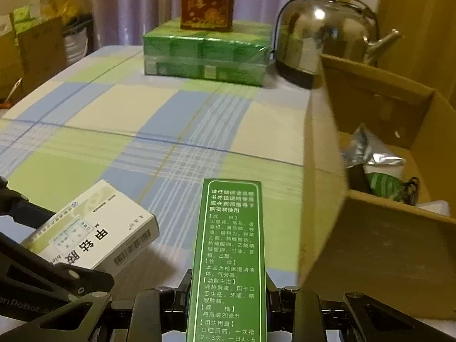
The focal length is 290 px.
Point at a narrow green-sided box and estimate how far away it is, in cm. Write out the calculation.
Pixel: (228, 268)
Edge pixels: (193, 267), (265, 267)
Size in pixels = 265 − 193 = 72 px
True size ≈ 2.6 cm
Depth = focal length × true size / size in pixels = 290 × 2.6 / 72 = 10.5 cm
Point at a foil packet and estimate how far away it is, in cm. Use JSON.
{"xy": [369, 152], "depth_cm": 27.7}
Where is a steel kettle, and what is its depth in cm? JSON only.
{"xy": [327, 33], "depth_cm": 49.8}
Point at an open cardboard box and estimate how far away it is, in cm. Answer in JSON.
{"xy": [420, 233], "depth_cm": 15.3}
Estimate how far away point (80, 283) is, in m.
0.151
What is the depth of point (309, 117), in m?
0.388
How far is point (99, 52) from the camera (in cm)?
69.3
